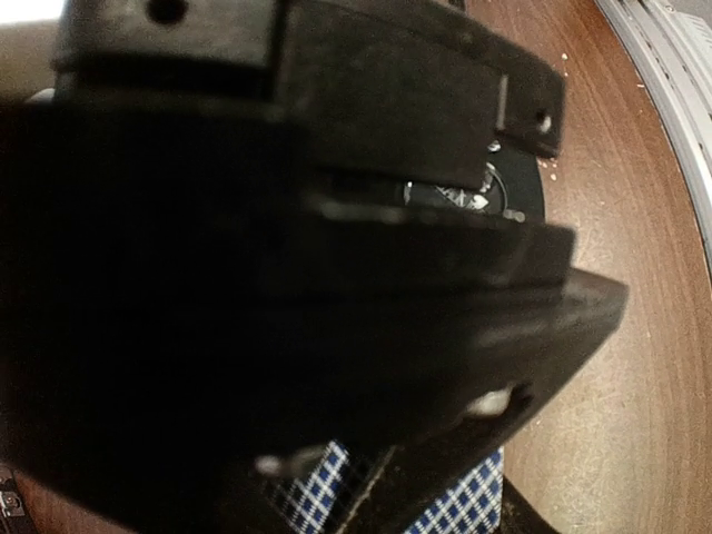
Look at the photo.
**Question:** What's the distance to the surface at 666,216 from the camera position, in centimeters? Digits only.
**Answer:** 18.6

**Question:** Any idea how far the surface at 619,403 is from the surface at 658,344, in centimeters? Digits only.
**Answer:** 4.2

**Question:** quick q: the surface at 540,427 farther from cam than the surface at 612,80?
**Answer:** no

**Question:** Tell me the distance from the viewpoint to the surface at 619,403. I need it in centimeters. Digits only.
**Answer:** 16.0

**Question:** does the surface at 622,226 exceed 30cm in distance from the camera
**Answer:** no

